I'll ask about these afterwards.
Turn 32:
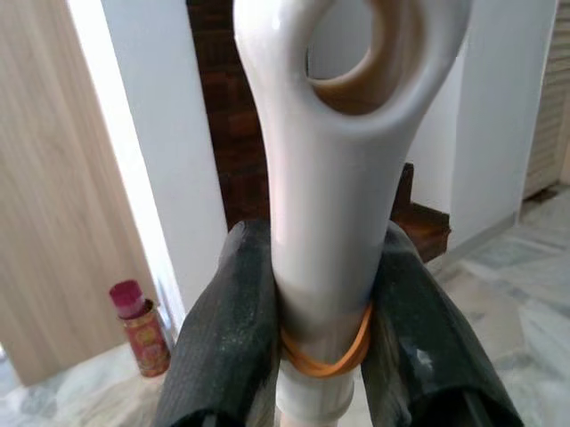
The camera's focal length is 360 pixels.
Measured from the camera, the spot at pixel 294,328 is 7.0 centimetres away.
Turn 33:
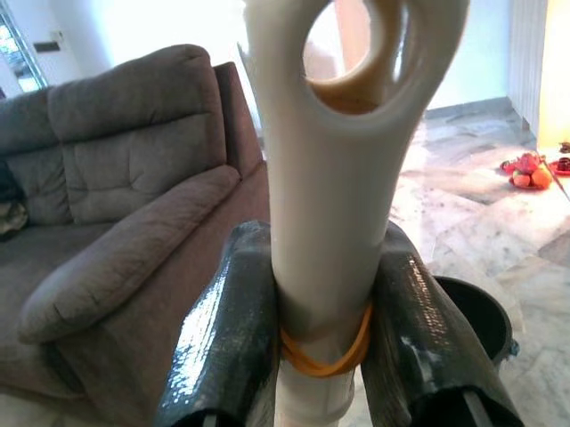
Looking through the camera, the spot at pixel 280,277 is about 6.7 centimetres away.
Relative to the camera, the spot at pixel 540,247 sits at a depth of 127.7 centimetres.
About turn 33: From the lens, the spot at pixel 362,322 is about 7.0 centimetres away.
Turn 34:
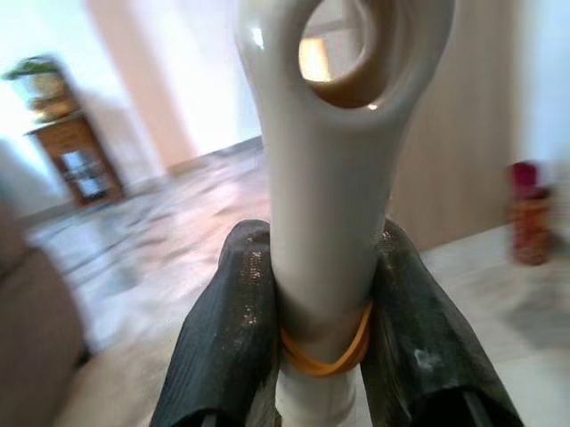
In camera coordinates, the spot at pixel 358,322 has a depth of 6.8 centimetres.
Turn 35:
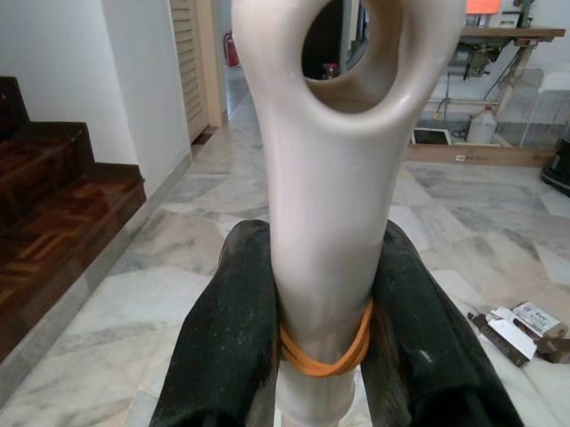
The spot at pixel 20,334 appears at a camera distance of 90.1 centimetres.
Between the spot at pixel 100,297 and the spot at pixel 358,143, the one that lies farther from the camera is the spot at pixel 100,297.
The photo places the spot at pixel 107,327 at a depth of 105.0 centimetres.
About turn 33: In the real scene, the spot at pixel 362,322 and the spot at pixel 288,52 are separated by 5.5 centimetres, point to point.
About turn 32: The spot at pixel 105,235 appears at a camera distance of 112.2 centimetres.
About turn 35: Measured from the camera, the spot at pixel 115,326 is 105.7 centimetres away.
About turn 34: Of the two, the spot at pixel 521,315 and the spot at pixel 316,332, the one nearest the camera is the spot at pixel 316,332.
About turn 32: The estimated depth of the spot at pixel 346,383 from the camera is 8.8 centimetres.
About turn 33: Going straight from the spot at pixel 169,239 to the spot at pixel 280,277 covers 85.5 centimetres.
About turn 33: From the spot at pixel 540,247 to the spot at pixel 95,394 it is 145.2 centimetres.
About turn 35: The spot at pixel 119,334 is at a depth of 103.1 centimetres.
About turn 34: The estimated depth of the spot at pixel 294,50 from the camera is 6.9 centimetres.
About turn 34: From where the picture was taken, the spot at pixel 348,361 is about 6.8 centimetres away.
